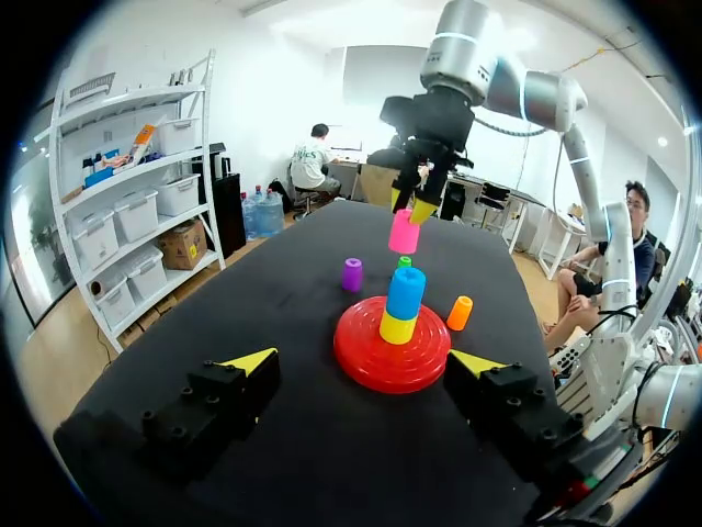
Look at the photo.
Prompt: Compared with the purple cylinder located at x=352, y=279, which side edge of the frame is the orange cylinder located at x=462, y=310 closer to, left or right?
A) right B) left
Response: A)

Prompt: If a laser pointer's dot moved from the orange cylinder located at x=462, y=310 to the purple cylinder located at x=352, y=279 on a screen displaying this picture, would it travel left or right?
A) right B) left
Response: B)

